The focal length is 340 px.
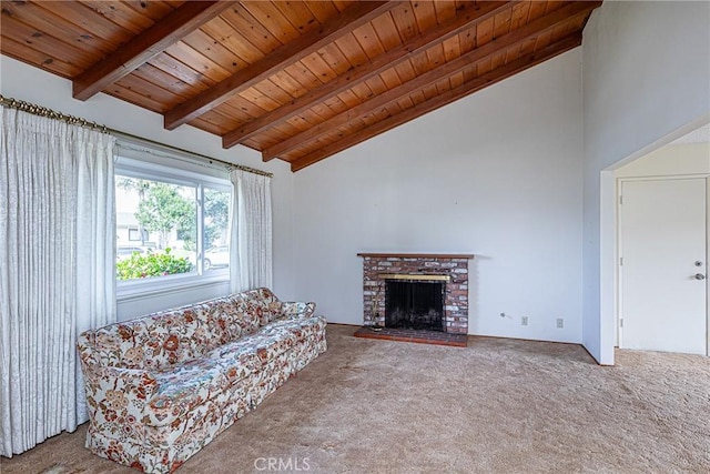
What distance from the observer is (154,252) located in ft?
10.9

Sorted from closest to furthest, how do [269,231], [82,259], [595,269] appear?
[82,259], [595,269], [269,231]

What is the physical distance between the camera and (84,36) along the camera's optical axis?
213cm

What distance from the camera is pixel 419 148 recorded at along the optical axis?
4.83 metres

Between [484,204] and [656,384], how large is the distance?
248cm

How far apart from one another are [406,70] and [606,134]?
2071 millimetres

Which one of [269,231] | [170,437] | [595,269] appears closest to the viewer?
[170,437]

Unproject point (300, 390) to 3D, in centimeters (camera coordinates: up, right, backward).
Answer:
(-133, -48, -298)

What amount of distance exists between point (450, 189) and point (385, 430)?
3238mm

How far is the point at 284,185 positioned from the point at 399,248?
6.47 feet

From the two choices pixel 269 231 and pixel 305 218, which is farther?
pixel 305 218

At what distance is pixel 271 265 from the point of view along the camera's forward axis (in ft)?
15.1

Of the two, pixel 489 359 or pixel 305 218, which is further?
pixel 305 218

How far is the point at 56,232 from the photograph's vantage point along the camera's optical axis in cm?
229

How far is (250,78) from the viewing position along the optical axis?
2.84 meters

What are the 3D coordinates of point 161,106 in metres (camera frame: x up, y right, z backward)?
(1.17, -1.74, -3.08)

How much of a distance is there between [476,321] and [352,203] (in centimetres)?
240

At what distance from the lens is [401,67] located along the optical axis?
11.8ft

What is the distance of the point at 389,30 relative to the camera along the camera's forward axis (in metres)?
2.94

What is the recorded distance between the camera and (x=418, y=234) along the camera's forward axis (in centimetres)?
483

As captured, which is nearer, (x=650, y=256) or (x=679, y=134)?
(x=679, y=134)

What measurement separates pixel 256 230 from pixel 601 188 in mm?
3822

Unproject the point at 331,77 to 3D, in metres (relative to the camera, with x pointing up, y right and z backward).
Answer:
(1.58, -0.24, -3.40)
